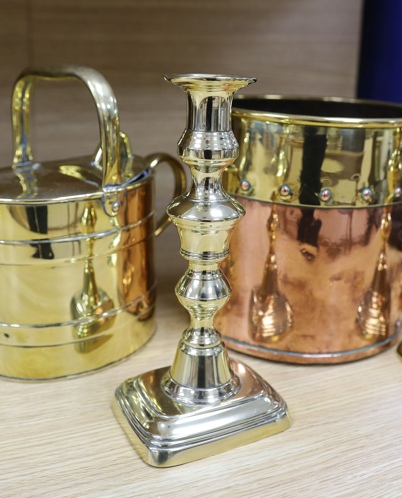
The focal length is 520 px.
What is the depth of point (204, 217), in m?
0.394
